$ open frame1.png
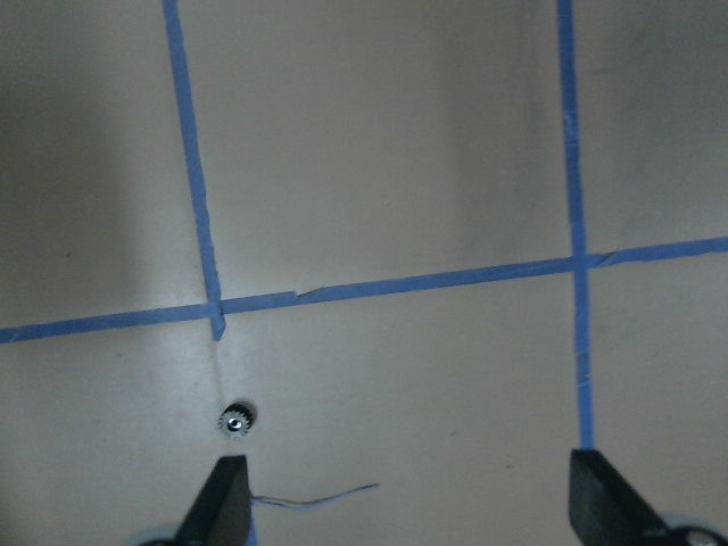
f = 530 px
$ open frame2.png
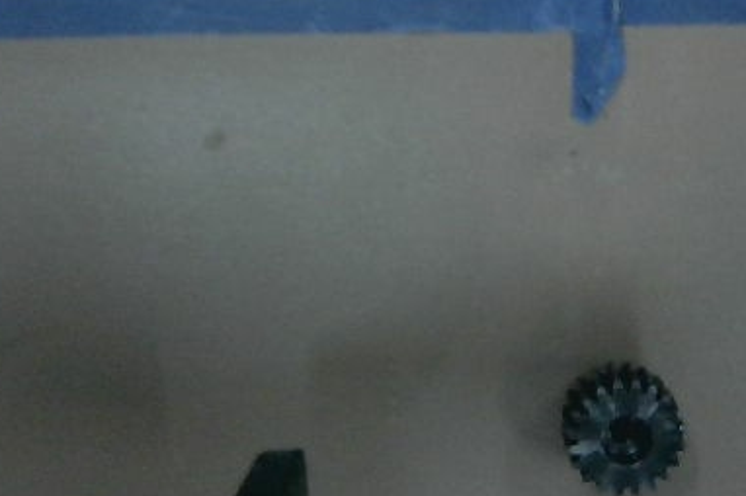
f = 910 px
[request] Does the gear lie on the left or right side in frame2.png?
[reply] right
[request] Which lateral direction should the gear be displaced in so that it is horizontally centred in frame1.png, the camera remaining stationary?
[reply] right
